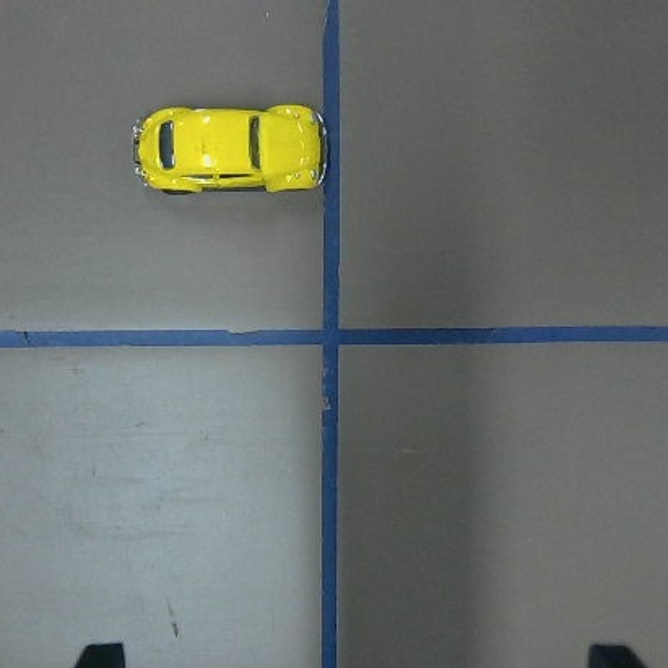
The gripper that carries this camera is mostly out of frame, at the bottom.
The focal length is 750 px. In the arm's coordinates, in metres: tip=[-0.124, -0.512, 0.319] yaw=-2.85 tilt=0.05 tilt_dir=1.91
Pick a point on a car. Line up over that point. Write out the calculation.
Car: pixel (187, 150)
Where the gripper would land: (310, 405)
Offset right in the picture ≈ -0.070 m
Offset up in the picture ≈ 0.154 m
Picture right, in the arm's axes = (cos(yaw), sin(yaw)) = (cos(-2.85), sin(-2.85)) = (-0.958, -0.287)
Picture up, in the arm's axes = (-sin(yaw), cos(yaw)) = (0.287, -0.958)
Move = offset right × picture right + offset up × picture up = -0.070 × (-0.958, -0.287) + 0.154 × (0.287, -0.958) = (0.111, -0.127) m
Target = tip + move = (-0.124, -0.512) + (0.111, -0.127) = (-0.013, -0.639) m
Distance to move = √(0.111² + (-0.127)²) = 0.169 m
Lined up to begin with (within 0.02 m)? 0.169 ≥ 0.02, so no
